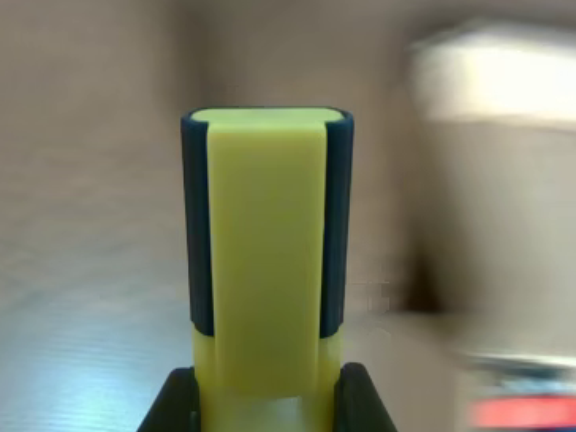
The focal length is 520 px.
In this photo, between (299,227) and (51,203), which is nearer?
(299,227)

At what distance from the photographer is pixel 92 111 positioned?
0.811ft

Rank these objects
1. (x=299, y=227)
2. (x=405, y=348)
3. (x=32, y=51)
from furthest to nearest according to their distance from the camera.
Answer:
(x=405, y=348), (x=32, y=51), (x=299, y=227)

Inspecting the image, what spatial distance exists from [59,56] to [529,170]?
10.20 inches

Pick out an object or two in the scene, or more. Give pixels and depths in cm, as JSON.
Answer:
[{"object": "yellow highlighter", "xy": [265, 246], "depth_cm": 7.2}]

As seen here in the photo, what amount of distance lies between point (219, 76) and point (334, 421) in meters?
0.213

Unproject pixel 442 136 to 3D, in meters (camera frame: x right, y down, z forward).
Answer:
(0.084, -0.043, 0.287)

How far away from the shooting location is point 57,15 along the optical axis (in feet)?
0.795

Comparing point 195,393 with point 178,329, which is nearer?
point 195,393

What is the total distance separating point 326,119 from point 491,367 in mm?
254

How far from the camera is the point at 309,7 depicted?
26.9cm

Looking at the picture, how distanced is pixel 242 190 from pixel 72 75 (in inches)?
8.31

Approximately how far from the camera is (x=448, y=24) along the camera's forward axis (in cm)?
28.6

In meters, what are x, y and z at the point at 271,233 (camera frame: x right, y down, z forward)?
(-0.002, 0.002, 0.072)

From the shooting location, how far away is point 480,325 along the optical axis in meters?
0.293

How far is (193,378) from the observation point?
8.8cm

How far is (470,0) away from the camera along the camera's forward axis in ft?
0.949

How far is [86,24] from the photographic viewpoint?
245mm
